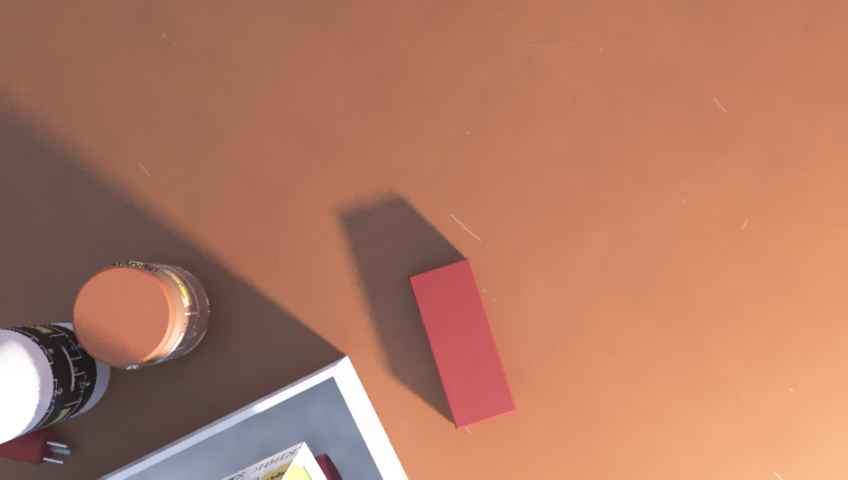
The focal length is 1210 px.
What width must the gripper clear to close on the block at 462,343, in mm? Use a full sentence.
A grasp on the block at 462,343 requires a jaw opening of about 48 mm.

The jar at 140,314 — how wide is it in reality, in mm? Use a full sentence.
Edge to edge, the jar at 140,314 spans 74 mm.

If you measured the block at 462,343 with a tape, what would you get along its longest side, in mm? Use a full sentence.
At its longest, the block at 462,343 measures roughly 124 mm.

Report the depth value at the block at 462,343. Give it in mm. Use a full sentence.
The z-distance from the camera to the block at 462,343 is 942 mm.

